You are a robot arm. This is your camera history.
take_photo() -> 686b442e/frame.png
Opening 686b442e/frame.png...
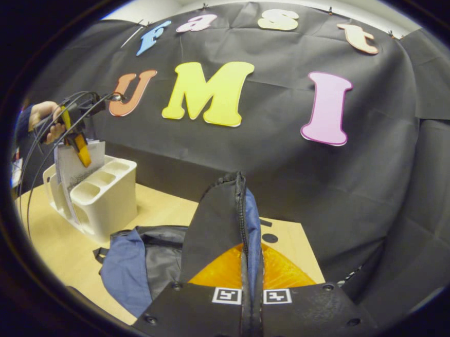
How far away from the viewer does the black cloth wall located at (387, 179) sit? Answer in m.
0.395 m
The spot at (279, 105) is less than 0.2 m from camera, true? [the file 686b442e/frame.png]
No
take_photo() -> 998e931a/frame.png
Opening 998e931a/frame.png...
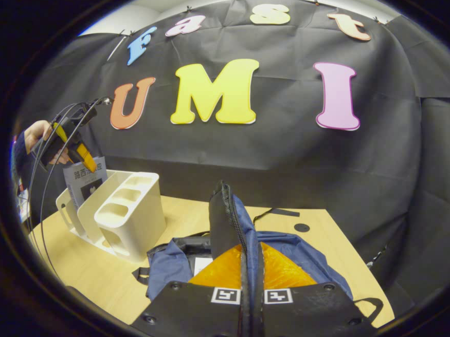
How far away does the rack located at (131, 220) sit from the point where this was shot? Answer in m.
0.295 m
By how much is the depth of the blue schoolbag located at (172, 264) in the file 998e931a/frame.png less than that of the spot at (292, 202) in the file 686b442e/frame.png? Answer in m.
0.263 m
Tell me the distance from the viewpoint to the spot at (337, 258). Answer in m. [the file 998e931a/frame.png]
0.320 m
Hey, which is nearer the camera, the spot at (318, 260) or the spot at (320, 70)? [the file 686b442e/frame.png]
The spot at (320, 70)
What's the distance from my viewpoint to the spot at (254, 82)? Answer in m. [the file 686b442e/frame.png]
0.539 m
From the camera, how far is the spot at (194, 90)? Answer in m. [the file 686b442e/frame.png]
0.612 m
